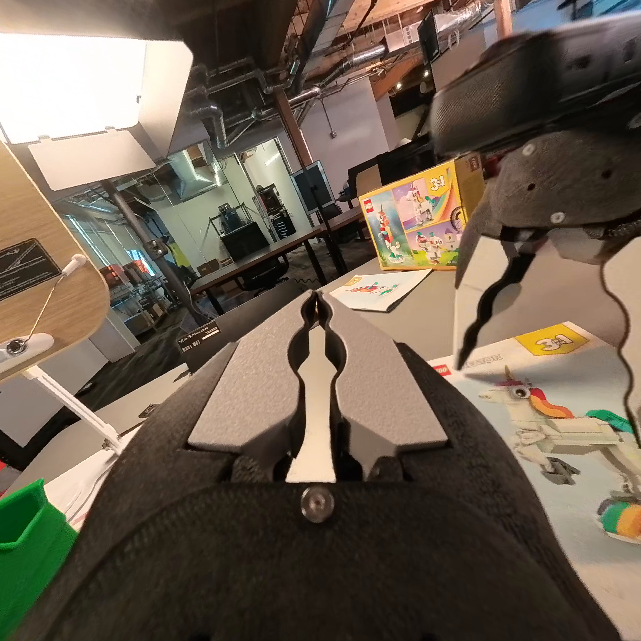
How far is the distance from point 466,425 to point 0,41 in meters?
0.492

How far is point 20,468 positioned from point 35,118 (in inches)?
59.52

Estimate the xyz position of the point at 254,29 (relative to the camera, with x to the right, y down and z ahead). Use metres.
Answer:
(-0.903, -3.964, 3.664)

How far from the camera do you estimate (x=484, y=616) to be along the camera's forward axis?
1.51 inches

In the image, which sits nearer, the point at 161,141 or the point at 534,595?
the point at 534,595

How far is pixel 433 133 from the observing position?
10.9 centimetres

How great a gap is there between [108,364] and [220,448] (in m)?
5.699

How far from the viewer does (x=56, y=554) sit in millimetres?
134

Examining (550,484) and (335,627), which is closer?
(335,627)

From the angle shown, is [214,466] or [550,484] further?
[550,484]

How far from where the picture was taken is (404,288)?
40.9 centimetres

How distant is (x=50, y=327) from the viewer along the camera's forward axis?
0.247 m

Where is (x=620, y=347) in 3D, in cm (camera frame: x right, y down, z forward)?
(14.5, 1.3, 13.0)

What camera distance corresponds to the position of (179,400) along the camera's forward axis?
0.075 m

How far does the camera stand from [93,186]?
4297mm

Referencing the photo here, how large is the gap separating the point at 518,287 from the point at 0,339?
0.432m

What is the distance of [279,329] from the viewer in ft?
0.335

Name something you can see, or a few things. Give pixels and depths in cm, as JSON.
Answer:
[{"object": "wooden panel", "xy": [41, 296], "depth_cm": 24.7}, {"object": "green block", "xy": [24, 541], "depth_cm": 12.1}, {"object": "yellow set box", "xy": [416, 225], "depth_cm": 40.2}, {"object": "booklet", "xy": [555, 416], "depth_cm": 16.4}]
